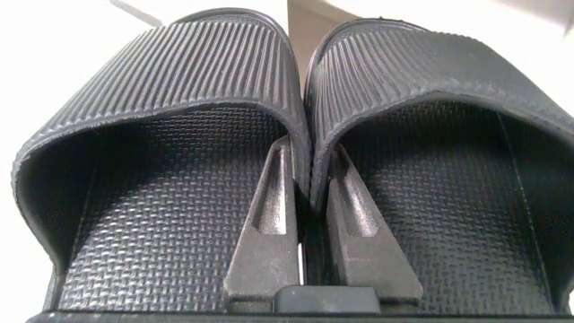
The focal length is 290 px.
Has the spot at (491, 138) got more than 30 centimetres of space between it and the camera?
no
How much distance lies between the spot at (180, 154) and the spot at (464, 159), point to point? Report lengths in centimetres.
around 16.1 centimetres
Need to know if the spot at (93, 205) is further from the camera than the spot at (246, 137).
no
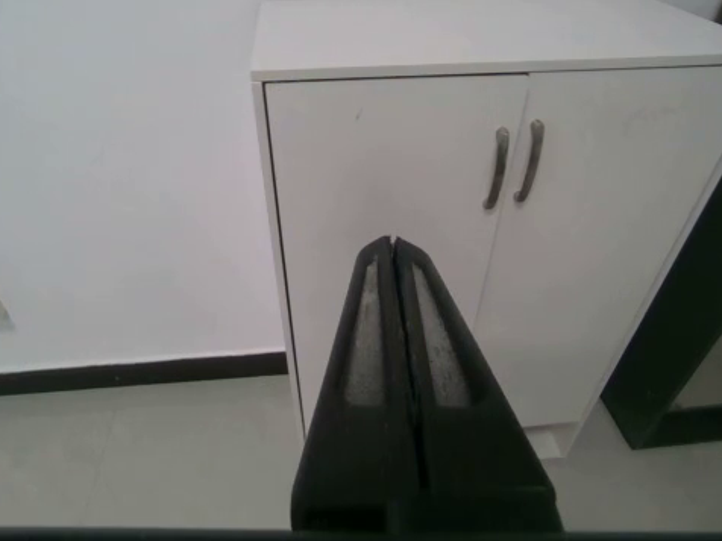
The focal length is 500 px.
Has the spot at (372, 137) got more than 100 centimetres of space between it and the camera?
no
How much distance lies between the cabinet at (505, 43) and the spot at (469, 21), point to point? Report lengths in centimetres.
around 7.7 centimetres
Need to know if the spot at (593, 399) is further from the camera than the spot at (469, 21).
yes
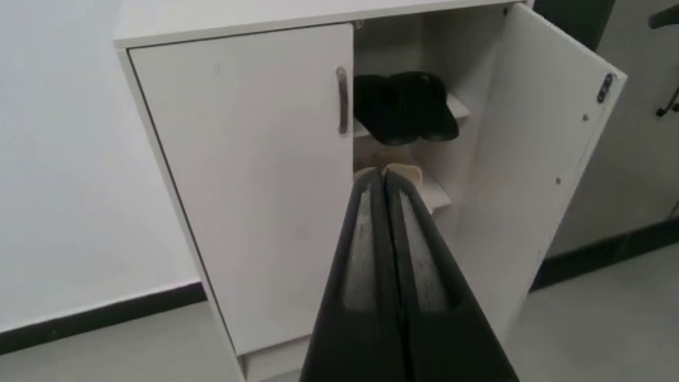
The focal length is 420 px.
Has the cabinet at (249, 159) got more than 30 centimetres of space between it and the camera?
yes
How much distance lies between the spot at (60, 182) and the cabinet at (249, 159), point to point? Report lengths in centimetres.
around 46.2 centimetres
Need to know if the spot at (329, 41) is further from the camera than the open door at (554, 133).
no
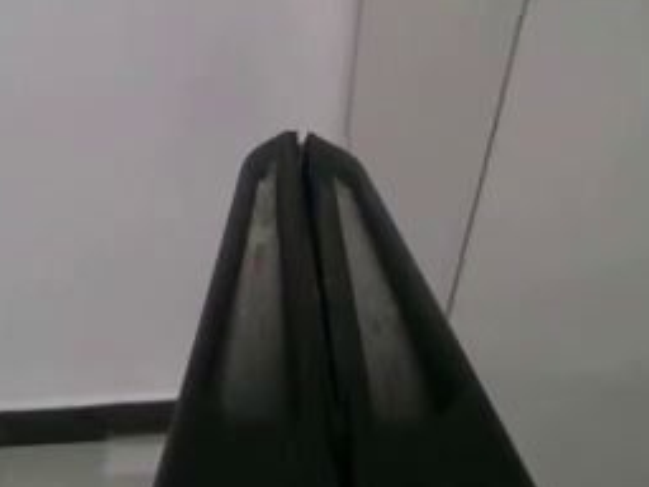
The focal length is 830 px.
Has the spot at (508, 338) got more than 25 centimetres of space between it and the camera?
yes
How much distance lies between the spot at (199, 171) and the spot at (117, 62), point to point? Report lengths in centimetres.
around 13.7 centimetres
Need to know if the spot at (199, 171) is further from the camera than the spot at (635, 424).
yes
